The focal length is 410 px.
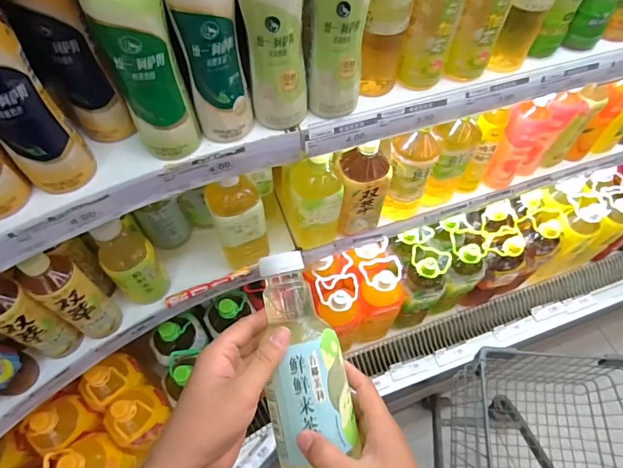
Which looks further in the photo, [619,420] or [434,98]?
[619,420]

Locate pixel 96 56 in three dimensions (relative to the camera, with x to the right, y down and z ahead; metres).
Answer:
(-0.200, -0.165, 0.410)

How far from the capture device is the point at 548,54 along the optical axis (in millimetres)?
581

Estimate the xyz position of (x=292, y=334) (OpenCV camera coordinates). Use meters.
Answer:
(-0.016, 0.091, 0.361)

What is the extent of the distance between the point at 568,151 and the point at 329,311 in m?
0.61

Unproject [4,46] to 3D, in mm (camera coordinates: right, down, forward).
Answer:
(-232, -141, 336)

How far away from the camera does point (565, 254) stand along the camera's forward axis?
3.380ft

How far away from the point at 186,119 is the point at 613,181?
1.07m

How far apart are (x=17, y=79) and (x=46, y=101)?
1.27 inches

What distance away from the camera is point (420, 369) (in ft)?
3.42

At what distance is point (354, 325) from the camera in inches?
34.51

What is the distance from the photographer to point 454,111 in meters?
0.55

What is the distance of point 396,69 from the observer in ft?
1.73

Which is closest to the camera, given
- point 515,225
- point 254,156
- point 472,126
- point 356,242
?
point 254,156

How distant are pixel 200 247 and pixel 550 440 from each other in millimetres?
983

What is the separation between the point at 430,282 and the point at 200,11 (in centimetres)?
69.2

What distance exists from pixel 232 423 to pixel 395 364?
2.760 ft

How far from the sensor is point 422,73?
20.32 inches

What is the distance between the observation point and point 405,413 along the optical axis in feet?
4.53

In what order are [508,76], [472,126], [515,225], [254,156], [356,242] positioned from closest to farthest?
[254,156] → [508,76] → [472,126] → [356,242] → [515,225]

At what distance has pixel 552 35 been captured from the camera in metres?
0.55

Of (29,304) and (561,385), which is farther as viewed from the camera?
(561,385)

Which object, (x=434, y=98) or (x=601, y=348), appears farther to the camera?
(x=601, y=348)
